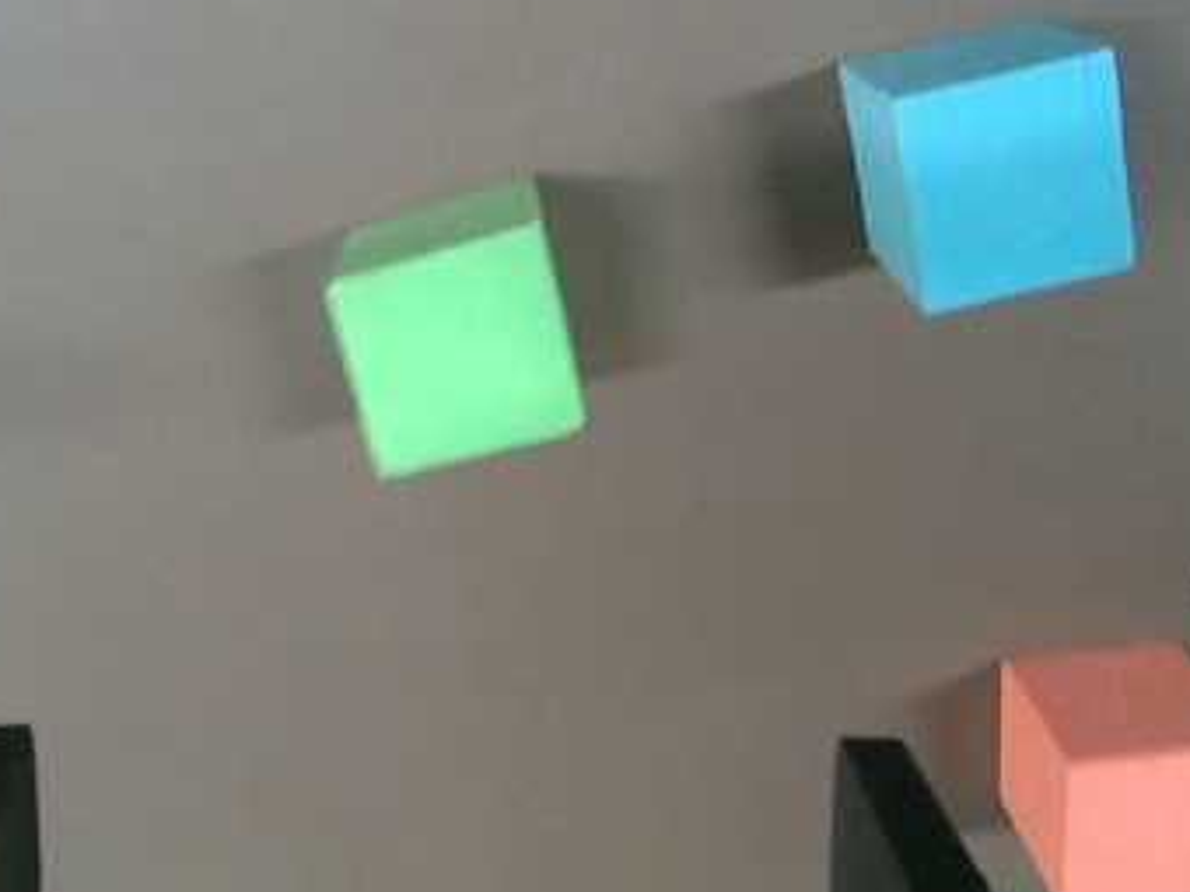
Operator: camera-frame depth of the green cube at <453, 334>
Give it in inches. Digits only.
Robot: 14.4
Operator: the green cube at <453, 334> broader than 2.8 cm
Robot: yes
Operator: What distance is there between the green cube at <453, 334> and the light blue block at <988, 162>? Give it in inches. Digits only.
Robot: 5.9
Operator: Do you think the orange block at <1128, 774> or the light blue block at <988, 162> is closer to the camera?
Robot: light blue block
